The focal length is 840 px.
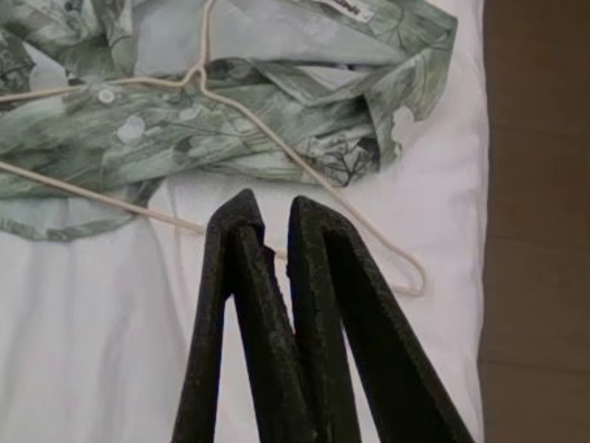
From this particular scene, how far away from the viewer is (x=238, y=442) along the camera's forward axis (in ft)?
1.67

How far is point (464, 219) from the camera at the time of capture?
0.63m

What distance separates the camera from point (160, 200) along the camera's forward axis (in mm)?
593

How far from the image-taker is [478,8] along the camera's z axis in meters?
0.75

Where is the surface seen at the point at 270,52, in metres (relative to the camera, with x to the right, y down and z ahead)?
(-0.021, -0.127, 0.640)

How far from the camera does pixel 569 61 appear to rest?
1.46 metres

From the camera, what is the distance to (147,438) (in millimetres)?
514

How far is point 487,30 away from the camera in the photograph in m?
1.47

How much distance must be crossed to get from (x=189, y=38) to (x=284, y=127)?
0.342ft

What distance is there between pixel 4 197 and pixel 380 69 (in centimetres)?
29.3

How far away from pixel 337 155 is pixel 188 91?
11.9 centimetres

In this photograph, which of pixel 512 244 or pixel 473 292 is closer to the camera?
pixel 473 292

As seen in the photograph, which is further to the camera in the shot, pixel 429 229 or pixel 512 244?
pixel 512 244

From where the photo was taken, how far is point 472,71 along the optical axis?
70.4 centimetres

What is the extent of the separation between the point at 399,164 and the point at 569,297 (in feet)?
2.32

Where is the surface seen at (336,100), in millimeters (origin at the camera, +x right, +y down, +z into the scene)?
(28, -88, 628)

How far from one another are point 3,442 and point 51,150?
0.667 ft

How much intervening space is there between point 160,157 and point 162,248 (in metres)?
0.06

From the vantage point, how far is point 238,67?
2.081 ft

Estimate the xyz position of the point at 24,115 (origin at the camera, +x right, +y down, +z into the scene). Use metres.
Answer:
(-0.193, -0.075, 0.585)
